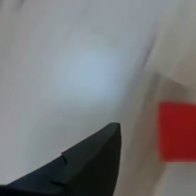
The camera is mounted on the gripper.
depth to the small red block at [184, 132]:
0.15 metres
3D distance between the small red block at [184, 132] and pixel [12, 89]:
0.10 metres
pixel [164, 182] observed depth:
0.16 metres
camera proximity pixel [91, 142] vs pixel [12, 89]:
pixel [91, 142]
